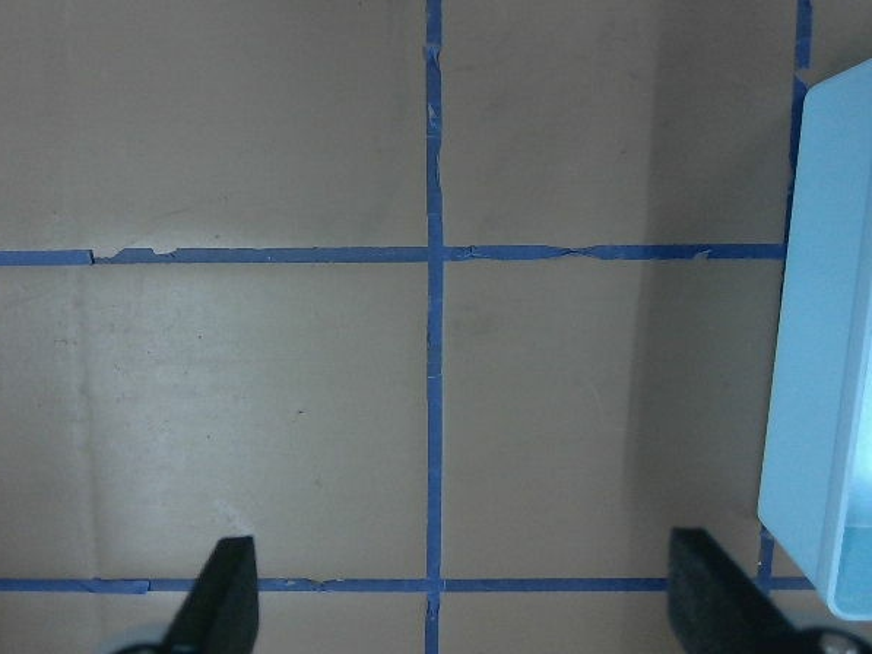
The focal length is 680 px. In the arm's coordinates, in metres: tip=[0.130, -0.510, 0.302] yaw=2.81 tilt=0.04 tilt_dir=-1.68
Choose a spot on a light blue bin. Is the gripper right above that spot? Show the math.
Light blue bin: pixel (815, 501)
Going straight down, the gripper lands at: (430, 355)
Error right in the picture: about 0.222 m
Error up in the picture: about -0.081 m
Picture right, in the arm's axes = (cos(yaw), sin(yaw)) = (cos(2.81), sin(2.81)) = (-0.946, 0.326)
Picture up, in the arm's axes = (-sin(yaw), cos(yaw)) = (-0.326, -0.946)
Move = error right * picture right + error up * picture up = 0.222 * (-0.946, 0.326) + (-0.081) * (-0.326, -0.946) = (-0.184, 0.149) m
Target = tip + move = (0.130, -0.510) + (-0.184, 0.149) = (-0.054, -0.361) m
Distance to move = sqrt((-0.184)^2 + 0.149^2) = 0.237 m
Lined up (within 0.02 m)? 0.237 >= 0.02, so no
